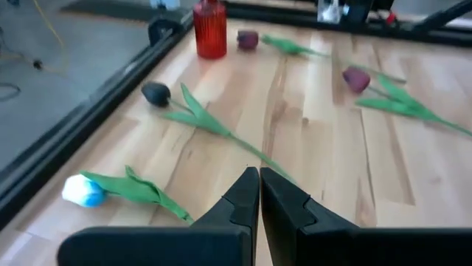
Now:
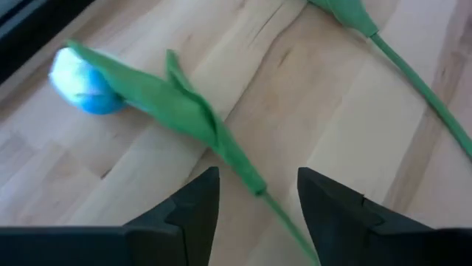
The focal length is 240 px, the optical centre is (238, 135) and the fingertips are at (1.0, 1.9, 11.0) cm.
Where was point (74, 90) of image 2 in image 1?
[82, 193]
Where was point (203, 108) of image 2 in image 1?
[150, 186]
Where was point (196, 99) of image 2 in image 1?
[145, 182]
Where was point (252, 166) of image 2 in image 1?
[179, 206]
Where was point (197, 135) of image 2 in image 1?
[148, 198]
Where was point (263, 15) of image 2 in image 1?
[175, 137]
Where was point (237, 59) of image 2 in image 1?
[165, 161]
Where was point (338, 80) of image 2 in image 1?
[217, 159]
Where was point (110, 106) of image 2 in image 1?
[100, 199]
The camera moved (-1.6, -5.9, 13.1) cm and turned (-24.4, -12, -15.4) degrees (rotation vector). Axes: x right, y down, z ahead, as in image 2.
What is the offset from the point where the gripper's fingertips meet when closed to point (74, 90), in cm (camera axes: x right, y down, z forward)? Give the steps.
Match in image 1: (82, 193)
Lens distortion: small
With the camera's turn undone = (82, 193) rotated by (24.4, 12, 15.4) degrees = (148, 56)
Disparity in x = 148 − 74 = 74 px
Pixels from centre = 148 − 238 = -90 px
Depth = (focal length × move right − pixels from centre × move ahead) / disparity = (240 × (-1.6) − (-90) × 13.1) / 74 = (-384 − (-1179)) / 74 = 795 / 74 = 10.7 cm
Right of the camera = (x − centre x) × depth / focal length = (74 − 238) × 10.7 / 240 = -7.3 cm
Down from the camera = (y − centre y) × depth / focal length = (90 − 135) × 10.7 / 240 = -2.0 cm
From the fingertips = (right, down, depth) − fingertips = (-7.3, -2.0, 10.7) − (1.0, 1.9, 11.0) = (-8.3, -3.9, -0.3) cm
If I closed now, would that point be between the fingertips? no
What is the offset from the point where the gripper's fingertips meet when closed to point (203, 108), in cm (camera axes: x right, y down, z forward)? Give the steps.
Match in image 1: (150, 186)
Lens distortion: small
With the camera's turn undone = (150, 186) rotated by (24.4, 12, 15.4) degrees = (206, 65)
Disparity in y = 65 − 108 = -43 px
Pixels from centre = 65 − 135 = -70 px
Depth = (focal length × move down − pixels from centre × move ahead) / disparity = (240 × (-5.9) − (-70) × 13.1) / (-43) = (-1416 − (-917)) / (-43) = -499 / (-43) = 11.6 cm
Right of the camera = (x − centre x) × depth / focal length = (203 − 238) × 11.6 / 240 = -1.7 cm
Down from the camera = (y − centre y) × depth / focal length = (108 − 135) × 11.6 / 240 = -1.3 cm
From the fingertips = (right, down, depth) − fingertips = (-1.7, -1.3, 11.6) − (1.0, 1.9, 11.0) = (-2.7, -3.2, 0.6) cm
If I closed now, would that point be between the fingertips? no
